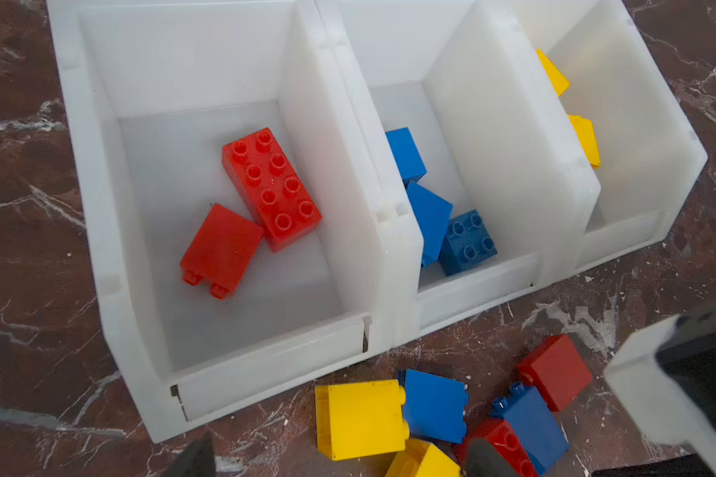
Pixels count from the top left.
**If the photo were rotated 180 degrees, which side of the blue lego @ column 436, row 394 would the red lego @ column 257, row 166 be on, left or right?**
Right

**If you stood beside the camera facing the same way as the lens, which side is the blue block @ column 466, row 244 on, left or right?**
Right

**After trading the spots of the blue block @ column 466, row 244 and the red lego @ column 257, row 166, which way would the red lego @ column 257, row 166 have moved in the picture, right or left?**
Right

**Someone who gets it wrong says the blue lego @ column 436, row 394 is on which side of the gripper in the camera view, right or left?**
Left

